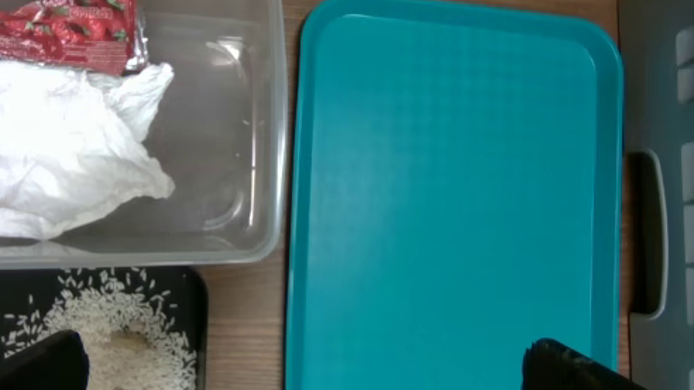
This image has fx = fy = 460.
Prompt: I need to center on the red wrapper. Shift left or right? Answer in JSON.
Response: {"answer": "left"}

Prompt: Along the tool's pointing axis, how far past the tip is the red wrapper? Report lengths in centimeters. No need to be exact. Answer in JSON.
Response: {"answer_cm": 27}

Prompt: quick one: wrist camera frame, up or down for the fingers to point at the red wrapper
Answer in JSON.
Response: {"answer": "up"}

